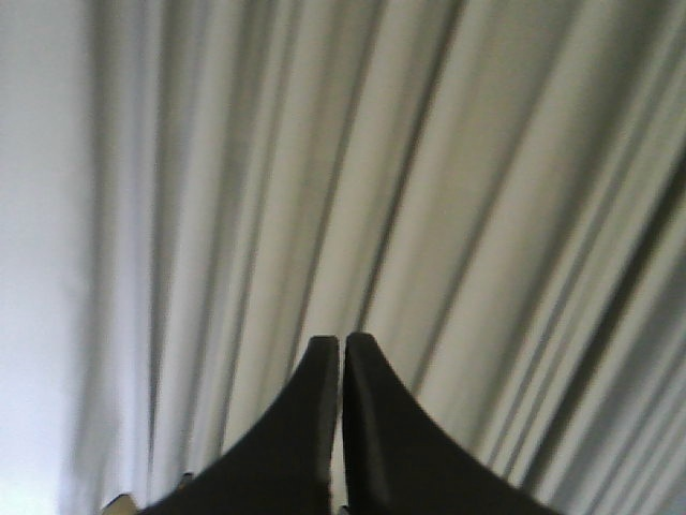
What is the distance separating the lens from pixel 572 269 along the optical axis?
2.674 ft

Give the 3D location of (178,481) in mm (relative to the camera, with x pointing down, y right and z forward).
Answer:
(506, -345, 1116)

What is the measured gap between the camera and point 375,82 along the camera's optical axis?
757 mm

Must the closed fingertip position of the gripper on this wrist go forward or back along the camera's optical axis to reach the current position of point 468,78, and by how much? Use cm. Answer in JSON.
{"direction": "forward", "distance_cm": 62.0}

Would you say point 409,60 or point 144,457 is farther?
point 144,457

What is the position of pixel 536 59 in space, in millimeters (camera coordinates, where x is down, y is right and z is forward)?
(-252, 270, 749)

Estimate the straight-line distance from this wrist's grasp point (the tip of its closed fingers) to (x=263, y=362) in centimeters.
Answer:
86.0

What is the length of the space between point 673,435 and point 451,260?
0.483 m

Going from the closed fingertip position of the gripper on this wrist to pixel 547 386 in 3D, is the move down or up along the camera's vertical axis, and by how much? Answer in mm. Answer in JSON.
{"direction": "down", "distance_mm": 213}

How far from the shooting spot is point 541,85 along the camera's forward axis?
0.764m

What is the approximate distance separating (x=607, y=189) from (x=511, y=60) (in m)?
0.228

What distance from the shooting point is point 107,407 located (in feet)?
3.175

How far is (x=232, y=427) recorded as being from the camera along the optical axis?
3.275 feet

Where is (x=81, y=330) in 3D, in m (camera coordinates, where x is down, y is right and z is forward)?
(0.146, -0.416, 0.849)

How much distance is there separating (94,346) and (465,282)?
62.0cm

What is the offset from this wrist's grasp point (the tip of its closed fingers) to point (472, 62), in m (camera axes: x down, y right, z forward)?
(-0.271, 0.175, 0.607)

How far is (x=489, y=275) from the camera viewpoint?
0.838 meters

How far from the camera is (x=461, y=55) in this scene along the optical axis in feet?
2.380

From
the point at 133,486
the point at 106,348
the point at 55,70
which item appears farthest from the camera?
the point at 133,486

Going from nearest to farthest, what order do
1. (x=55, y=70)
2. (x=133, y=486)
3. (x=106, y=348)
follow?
1. (x=55, y=70)
2. (x=106, y=348)
3. (x=133, y=486)

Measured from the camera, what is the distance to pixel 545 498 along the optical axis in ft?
3.169

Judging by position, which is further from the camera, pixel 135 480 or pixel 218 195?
pixel 135 480

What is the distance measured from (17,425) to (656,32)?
112.3cm

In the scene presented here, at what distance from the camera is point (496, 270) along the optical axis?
0.836 metres

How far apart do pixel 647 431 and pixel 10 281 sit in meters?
1.064

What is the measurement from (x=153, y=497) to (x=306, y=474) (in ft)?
3.954

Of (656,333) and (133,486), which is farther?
(133,486)
